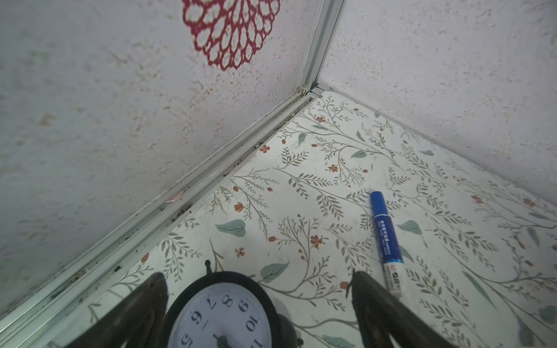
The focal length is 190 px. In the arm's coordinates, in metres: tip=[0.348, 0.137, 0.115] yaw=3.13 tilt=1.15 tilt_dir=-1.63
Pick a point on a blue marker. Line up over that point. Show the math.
Blue marker: pixel (393, 266)
Where the gripper would land: (249, 305)
Gap right in the picture ~ 0.148 m
Gap up in the picture ~ 0.034 m
Picture right, in the arm's axes = (cos(yaw), sin(yaw)) = (cos(3.13), sin(3.13)) = (-1.000, 0.012)
Picture up, in the arm's axes = (-sin(yaw), cos(yaw)) = (-0.012, -1.000)
Move = gap right * picture right + gap up * picture up = 0.148 * (-1.000, 0.012) + 0.034 * (-0.012, -1.000) = (-0.148, -0.032) m
Goal = tip + move = (0.348, 0.137) + (-0.148, -0.032) = (0.200, 0.105) m
Distance to move = sqrt((-0.148)**2 + (-0.032)**2) = 0.151 m
Lined up already (within 0.02 m)? 0.151 >= 0.02, so no
